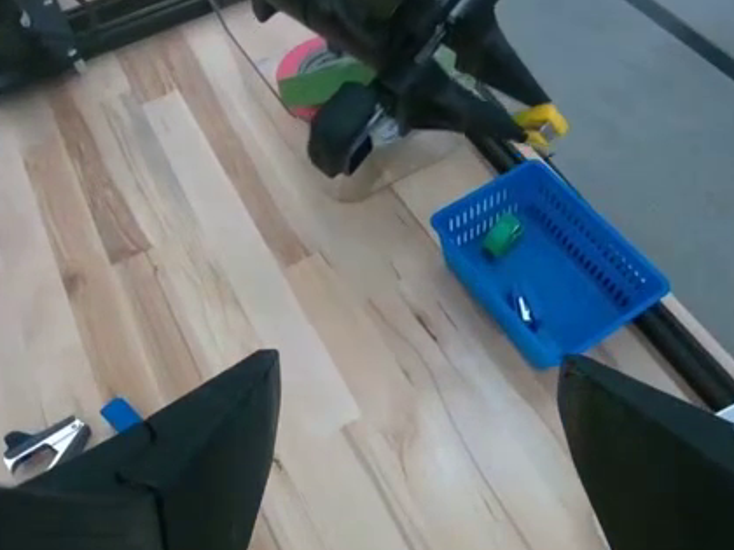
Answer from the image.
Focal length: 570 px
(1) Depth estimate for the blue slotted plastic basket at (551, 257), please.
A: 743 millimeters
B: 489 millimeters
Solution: B
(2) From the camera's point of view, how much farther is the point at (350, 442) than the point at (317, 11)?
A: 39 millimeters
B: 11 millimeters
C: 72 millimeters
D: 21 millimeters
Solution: C
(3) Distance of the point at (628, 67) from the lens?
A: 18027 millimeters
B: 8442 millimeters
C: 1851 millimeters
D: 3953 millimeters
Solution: C
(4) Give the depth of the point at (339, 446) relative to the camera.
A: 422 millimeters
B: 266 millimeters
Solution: A
